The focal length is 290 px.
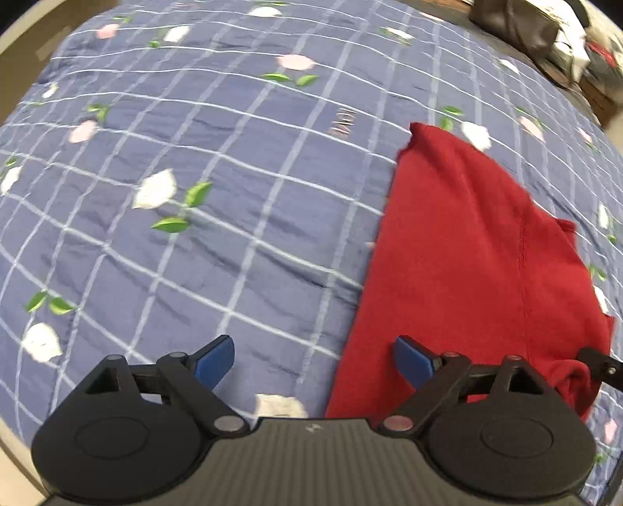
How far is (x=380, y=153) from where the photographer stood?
0.900 feet

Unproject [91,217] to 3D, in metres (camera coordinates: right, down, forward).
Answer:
(-0.223, -0.053, 0.222)

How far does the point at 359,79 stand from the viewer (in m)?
0.314

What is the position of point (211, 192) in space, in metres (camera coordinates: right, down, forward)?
(-0.092, -0.069, 0.239)

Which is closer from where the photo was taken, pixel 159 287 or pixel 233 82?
pixel 159 287

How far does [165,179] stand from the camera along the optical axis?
9.46 inches

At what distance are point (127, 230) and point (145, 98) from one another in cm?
20.3

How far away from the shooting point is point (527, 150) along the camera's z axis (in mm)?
305

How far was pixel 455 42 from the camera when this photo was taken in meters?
0.377

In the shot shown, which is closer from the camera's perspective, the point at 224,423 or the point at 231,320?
the point at 224,423

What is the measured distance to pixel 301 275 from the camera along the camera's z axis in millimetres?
228

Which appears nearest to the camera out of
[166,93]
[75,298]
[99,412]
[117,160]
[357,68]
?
[99,412]

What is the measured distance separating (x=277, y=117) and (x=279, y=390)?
0.869ft

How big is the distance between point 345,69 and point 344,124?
0.372ft

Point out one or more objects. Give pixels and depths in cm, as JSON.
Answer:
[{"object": "bedspread", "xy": [233, 241], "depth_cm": 22.9}]

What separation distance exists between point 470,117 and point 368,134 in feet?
0.543

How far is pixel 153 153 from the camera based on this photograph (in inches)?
9.92

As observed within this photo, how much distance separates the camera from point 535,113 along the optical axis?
0.339 m
